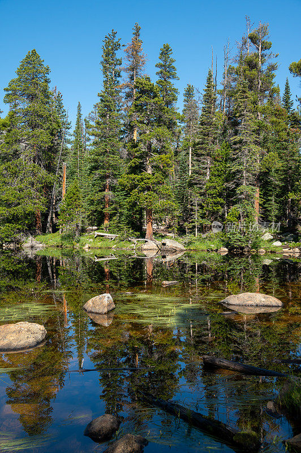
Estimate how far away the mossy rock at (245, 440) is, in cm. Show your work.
Opposite edges: (232, 440), (259, 440)
Physical size: about 36.4 cm
Size in pixels = 259 - 232 = 27 px
Focal length: about 300 px
Distance from the camera = focal length * physical size / size in pixels = 300 * 36.4 / 27 = 404.4 cm
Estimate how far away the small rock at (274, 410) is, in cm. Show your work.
Opposite edges: (268, 401), (278, 418)
Physical size: about 31.3 cm
Size in pixels = sqrt((278 - 268)^2 + (418 - 401)^2) = 20 px
Distance from the camera = focal length * physical size / size in pixels = 300 * 31.3 / 20 = 469.5 cm
